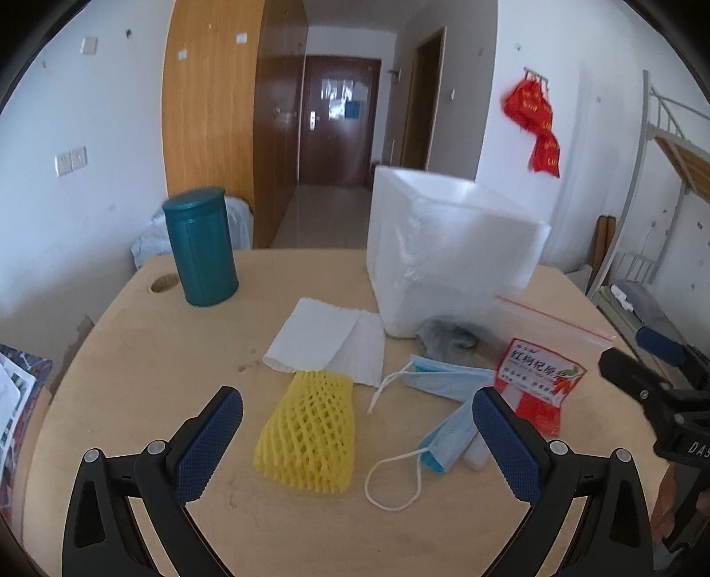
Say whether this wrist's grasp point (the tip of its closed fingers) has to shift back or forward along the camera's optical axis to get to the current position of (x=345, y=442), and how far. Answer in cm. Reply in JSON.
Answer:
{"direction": "forward", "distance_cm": 5.3}

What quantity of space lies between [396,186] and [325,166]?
3835mm

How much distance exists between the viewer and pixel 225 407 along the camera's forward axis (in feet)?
0.295

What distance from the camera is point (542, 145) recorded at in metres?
1.140

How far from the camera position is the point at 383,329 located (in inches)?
12.82

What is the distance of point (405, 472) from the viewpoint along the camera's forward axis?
193 millimetres

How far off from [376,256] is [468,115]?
1639 mm

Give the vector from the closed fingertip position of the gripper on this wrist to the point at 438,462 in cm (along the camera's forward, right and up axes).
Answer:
(4.6, 6.2, -8.1)

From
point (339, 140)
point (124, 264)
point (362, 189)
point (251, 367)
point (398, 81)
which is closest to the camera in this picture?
point (251, 367)

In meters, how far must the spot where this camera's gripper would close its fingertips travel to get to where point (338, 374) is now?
0.122

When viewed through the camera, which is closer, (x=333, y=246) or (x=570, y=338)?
(x=570, y=338)

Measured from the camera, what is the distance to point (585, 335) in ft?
0.608

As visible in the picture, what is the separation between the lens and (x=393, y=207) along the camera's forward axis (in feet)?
0.876

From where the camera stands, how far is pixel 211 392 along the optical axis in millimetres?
236

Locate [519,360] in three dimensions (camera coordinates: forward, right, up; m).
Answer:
(0.258, 0.179, -0.057)

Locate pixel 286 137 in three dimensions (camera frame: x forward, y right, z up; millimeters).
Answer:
(2304, -704, 1727)

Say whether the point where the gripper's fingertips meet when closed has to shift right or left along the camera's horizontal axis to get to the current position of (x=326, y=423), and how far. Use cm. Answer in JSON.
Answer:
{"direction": "left", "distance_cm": 2.2}

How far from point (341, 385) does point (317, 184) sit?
13.108 ft

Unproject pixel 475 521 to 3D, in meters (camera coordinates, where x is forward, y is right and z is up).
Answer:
(0.154, 0.096, -0.172)

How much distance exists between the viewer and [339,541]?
0.144 meters

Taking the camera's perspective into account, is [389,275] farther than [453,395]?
Yes

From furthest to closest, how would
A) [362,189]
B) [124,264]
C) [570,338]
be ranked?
[362,189] → [124,264] → [570,338]

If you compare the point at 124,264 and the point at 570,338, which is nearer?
the point at 570,338

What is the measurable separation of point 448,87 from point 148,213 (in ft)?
7.135

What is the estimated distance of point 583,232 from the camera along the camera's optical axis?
5.230ft

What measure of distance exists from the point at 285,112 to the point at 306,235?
4.098ft

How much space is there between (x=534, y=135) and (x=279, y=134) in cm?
194.4
